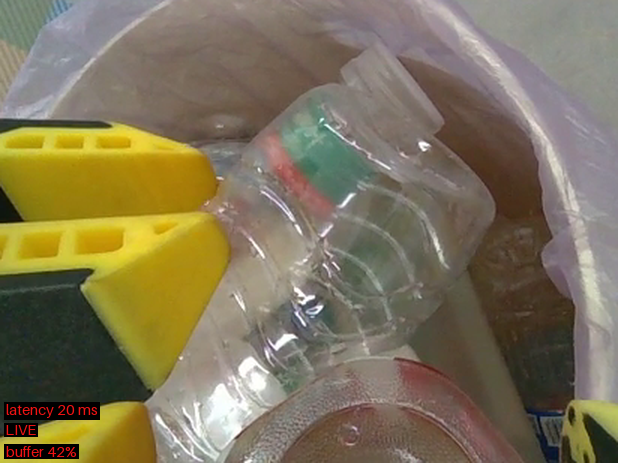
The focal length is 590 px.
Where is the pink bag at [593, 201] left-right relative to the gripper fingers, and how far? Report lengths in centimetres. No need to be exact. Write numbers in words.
right by five centimetres

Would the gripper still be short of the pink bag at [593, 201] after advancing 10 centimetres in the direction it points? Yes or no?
no

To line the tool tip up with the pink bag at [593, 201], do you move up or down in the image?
up

